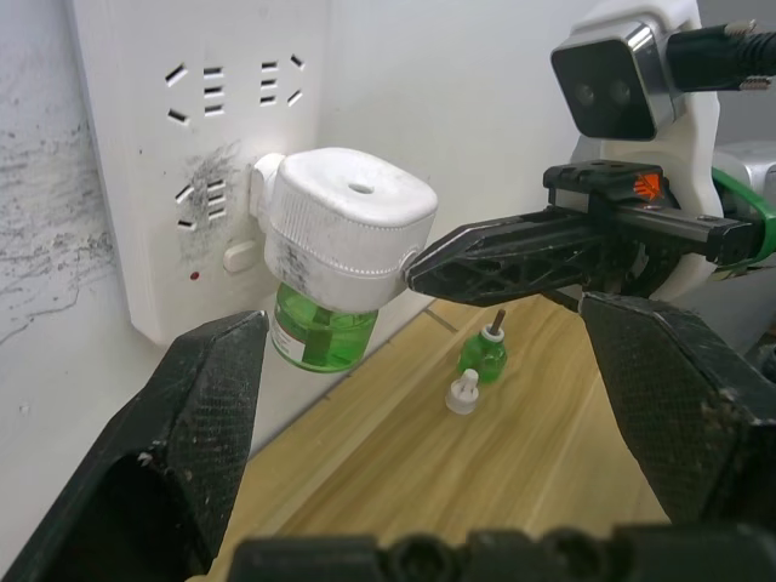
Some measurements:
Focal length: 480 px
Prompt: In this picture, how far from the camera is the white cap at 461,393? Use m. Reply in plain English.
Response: The camera sees the white cap at 461,393 at a depth of 0.442 m.

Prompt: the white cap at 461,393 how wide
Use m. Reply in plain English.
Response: The true width of the white cap at 461,393 is 0.028 m.

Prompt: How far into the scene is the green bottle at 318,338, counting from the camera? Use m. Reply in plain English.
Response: The range from the camera to the green bottle at 318,338 is 0.176 m.

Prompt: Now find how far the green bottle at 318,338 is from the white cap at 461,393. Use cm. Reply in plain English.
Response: The actual distance between the white cap at 461,393 and the green bottle at 318,338 is close to 29.2 cm.

